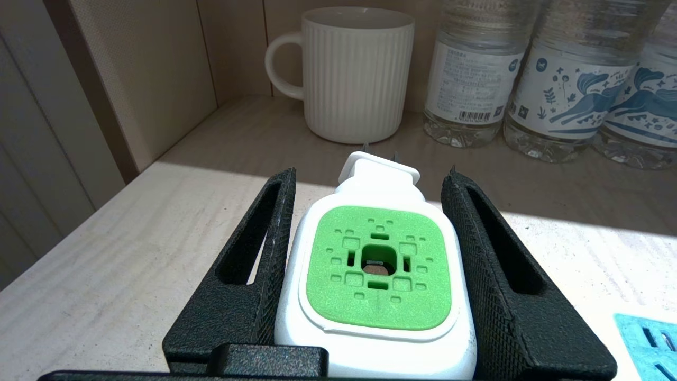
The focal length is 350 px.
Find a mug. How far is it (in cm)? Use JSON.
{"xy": [353, 38], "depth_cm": 26.1}
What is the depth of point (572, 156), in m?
0.29
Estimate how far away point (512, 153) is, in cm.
31.1
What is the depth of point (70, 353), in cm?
15.2
